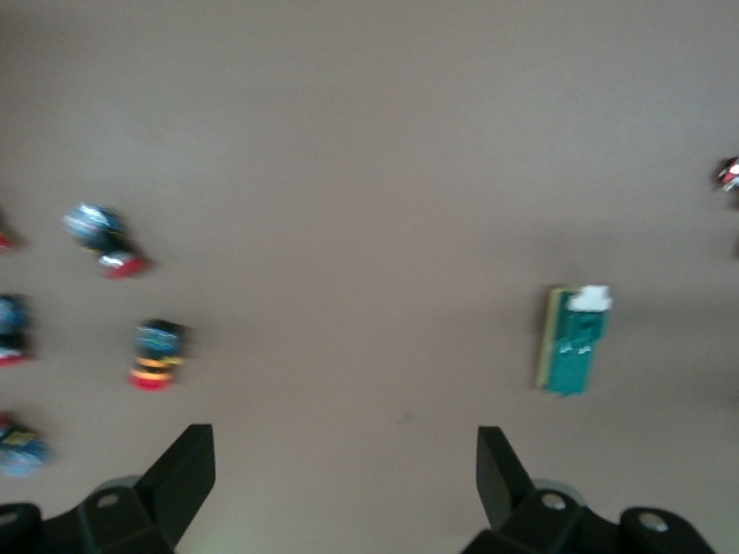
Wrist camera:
Could you estimate how far the switch @ column 574, row 339 is from the camera? Round it.
Answer: 50 cm
How far is point column 551, row 88 located from the switch @ column 574, row 339? Round it.
Answer: 28 cm
the depth at point column 551, row 88? Round it.
Answer: 48 cm
Tell me how far it is between point column 688, row 65 and point column 499, row 372. Round it.
Answer: 40 cm
